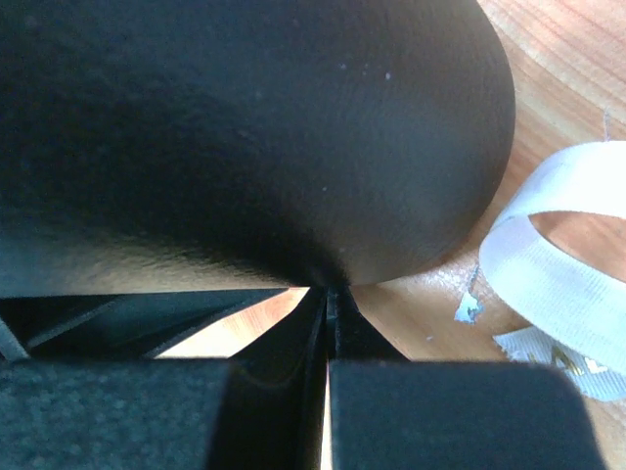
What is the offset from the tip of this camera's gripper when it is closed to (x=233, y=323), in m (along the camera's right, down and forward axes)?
(-0.041, 0.019, 0.034)

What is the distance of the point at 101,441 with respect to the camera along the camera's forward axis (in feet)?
0.102

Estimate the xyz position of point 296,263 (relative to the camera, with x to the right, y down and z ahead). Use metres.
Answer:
(-0.004, 0.007, 0.101)

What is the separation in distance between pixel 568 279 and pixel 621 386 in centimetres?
3.0

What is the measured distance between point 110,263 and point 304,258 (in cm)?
4.1

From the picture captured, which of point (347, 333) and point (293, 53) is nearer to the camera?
point (293, 53)

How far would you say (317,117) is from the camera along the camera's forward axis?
0.073m

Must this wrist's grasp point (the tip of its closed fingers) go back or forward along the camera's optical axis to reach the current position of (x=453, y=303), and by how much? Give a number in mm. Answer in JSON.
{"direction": "back", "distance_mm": 21}

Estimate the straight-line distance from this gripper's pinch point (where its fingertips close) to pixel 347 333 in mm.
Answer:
58

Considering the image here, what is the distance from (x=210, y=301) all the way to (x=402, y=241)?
0.236 ft

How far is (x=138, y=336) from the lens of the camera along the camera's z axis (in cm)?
14.2

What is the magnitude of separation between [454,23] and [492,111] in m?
0.026

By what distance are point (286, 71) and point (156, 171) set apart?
25 millimetres

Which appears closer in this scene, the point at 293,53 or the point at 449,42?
the point at 293,53

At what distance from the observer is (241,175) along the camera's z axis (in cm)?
7.3

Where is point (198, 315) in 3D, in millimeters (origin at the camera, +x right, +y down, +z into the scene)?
(-39, 28, 148)

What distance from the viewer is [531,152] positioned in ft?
0.377

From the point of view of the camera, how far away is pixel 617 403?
0.102 metres

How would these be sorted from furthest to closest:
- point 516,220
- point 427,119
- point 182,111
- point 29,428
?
point 516,220
point 427,119
point 182,111
point 29,428

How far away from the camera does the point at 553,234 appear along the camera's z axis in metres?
0.112

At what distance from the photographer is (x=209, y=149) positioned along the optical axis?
0.221 ft

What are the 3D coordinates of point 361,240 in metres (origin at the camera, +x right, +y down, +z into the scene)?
(0.012, 0.001, 0.102)

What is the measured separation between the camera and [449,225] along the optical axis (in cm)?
11.5

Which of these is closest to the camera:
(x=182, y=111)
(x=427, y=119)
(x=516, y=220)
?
(x=182, y=111)

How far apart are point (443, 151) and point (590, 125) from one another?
0.047 meters

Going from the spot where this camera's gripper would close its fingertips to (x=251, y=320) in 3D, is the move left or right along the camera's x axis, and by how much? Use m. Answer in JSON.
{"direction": "left", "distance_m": 0.032}
